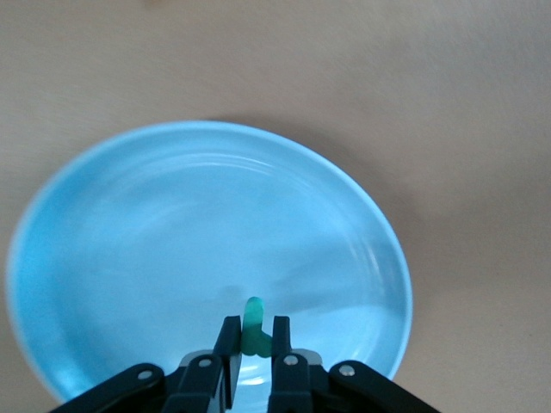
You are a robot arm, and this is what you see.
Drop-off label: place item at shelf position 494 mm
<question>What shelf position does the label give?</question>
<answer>The label gives a shelf position of 494 mm.</answer>
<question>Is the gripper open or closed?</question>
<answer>The gripper is nearly closed, with a narrow gap between its fingers.</answer>
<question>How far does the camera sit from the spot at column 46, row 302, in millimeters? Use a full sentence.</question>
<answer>The distance from the camera to the spot at column 46, row 302 is 166 mm.</answer>
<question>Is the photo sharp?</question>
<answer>No, the image looks soft and slightly blurry.</answer>
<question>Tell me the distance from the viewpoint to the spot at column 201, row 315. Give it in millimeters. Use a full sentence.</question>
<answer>Along the camera's viewing axis, the spot at column 201, row 315 is 183 mm out.</answer>
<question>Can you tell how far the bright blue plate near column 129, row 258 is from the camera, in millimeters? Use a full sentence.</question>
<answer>The distance from the camera to the bright blue plate near column 129, row 258 is 171 mm.</answer>
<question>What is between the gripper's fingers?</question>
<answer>A small green object</answer>
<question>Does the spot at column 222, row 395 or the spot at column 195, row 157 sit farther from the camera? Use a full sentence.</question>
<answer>As for the spot at column 222, row 395 and the spot at column 195, row 157, the farther away is the spot at column 195, row 157.</answer>
